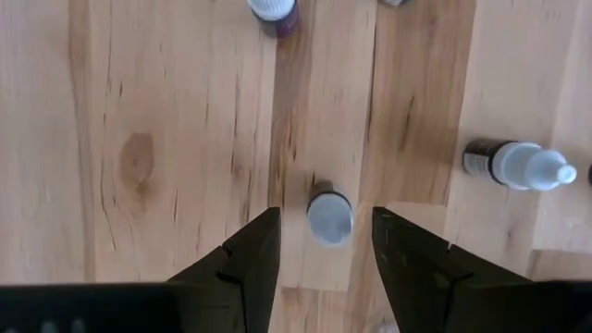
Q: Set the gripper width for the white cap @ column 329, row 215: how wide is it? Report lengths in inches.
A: 0.7
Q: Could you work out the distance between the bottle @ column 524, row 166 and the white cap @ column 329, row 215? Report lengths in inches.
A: 2.9
